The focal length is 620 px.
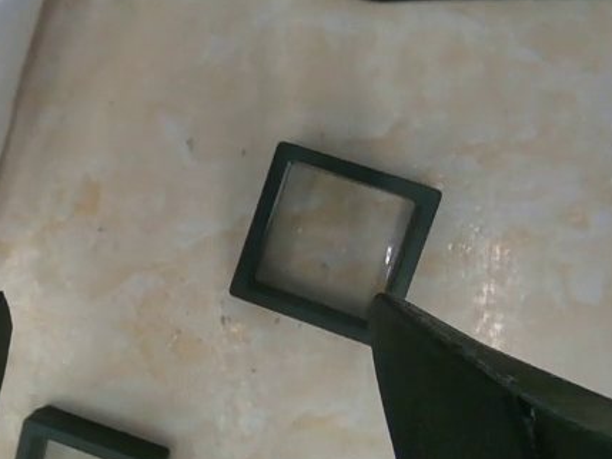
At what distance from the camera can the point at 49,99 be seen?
0.948 feet

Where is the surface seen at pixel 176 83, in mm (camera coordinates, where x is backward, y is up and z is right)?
(-284, 69, -61)

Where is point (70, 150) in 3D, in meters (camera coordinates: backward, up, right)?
(-0.289, 0.039, -0.115)

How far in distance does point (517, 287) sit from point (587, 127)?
71 millimetres

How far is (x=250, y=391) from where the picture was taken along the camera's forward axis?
285 millimetres

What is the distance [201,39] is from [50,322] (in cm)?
15.7

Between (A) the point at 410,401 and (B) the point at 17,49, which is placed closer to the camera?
(A) the point at 410,401

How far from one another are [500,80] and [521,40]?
18 mm

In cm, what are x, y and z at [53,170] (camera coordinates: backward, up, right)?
(-29.0, 2.9, -12.5)

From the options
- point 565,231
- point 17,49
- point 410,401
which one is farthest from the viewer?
point 565,231

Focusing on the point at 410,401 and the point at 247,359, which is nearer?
the point at 410,401

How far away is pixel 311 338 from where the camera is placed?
283mm

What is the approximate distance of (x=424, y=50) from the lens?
10.87 inches

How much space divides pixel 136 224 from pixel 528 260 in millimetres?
173

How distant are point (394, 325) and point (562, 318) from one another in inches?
6.51

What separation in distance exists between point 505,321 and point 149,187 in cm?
16.8

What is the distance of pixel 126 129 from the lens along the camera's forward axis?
0.939 ft

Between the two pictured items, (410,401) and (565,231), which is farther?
(565,231)

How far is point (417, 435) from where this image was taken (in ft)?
0.40

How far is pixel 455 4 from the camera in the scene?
10.82 inches

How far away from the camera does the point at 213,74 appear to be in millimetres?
283

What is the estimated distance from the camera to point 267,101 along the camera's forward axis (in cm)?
28.1

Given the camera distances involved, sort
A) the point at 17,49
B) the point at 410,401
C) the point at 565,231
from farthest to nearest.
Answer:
the point at 565,231 → the point at 17,49 → the point at 410,401
